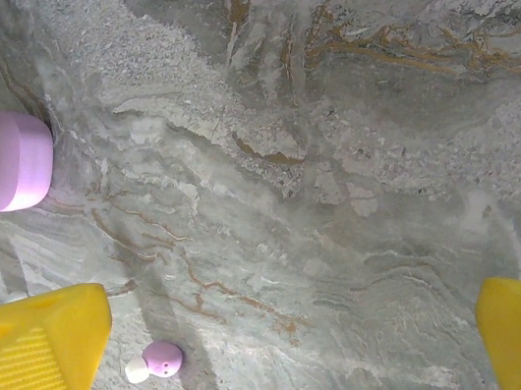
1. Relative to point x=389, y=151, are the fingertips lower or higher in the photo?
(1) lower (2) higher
(1)
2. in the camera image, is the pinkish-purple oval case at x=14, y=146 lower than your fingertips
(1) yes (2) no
(2)
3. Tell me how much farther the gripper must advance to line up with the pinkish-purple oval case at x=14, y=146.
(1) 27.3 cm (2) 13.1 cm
(2)
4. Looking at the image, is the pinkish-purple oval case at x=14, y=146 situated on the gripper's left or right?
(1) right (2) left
(2)
